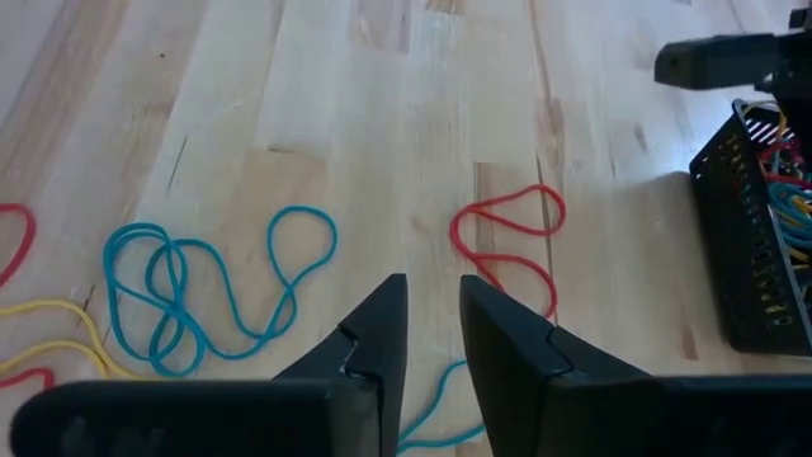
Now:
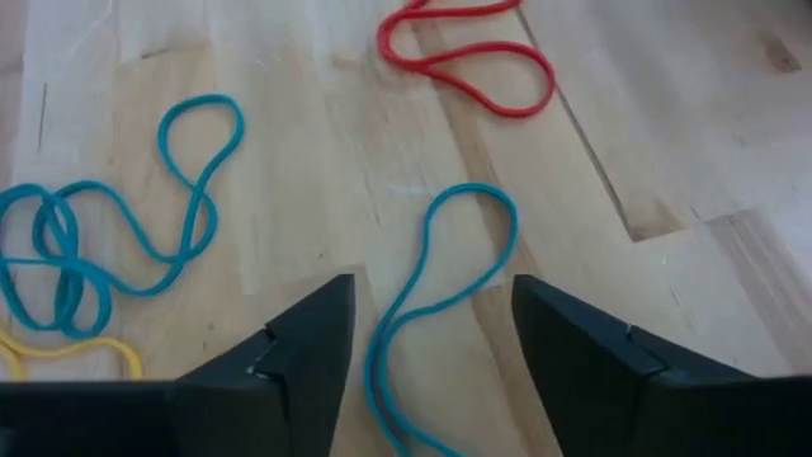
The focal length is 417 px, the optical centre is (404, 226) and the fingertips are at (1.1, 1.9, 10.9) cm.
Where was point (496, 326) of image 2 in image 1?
out of view
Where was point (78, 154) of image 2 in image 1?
[198, 211]
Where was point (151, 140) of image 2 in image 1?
[261, 226]
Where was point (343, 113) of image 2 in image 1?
[409, 268]
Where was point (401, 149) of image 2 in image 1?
[442, 314]
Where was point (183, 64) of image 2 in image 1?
[301, 170]
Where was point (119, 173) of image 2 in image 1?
[227, 242]
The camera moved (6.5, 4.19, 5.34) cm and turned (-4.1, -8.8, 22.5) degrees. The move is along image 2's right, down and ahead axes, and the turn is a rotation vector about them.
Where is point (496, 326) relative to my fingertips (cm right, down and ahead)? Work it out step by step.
Match in image 1: out of view, so can't triangulate
Depth by eye ~ 13.0 cm
Right of the camera = (x - centre x) * depth / focal length = (496 - 404) * 13.0 / 417 = 2.9 cm
Down from the camera = (y - centre y) * depth / focal length = (326 - 226) * 13.0 / 417 = 3.1 cm
From the fingertips = (right, down, depth) - fingertips = (2.9, 3.1, 13.0) - (1.1, 1.9, 10.9) = (1.8, 1.2, 2.1) cm
Between the fingers? no
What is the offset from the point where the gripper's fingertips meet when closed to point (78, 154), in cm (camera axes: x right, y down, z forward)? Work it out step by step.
Match in image 1: (198, 211)
Lens distortion: small
Without the rotation = (198, 211) rotated by (4.1, 8.8, -22.5) degrees = (275, 247)
Parallax in x = 275 - 78 = 197 px
Pixels from centre = 275 - 404 = -129 px
Depth = (focal length * move right - pixels from centre * move ahead) / parallax = (417 * 6.5 - (-129) * 5.34) / 197 = (2710.5 - (-688.86)) / 197 = 3399.36 / 197 = 17.3 cm
Right of the camera ~ -13.8 cm
Down from the camera ~ -3.0 cm
From the fingertips = (right, down, depth) - fingertips = (-13.8, -3.0, 17.3) - (1.1, 1.9, 10.9) = (-14.9, -4.9, 6.4) cm
Between the fingers? no
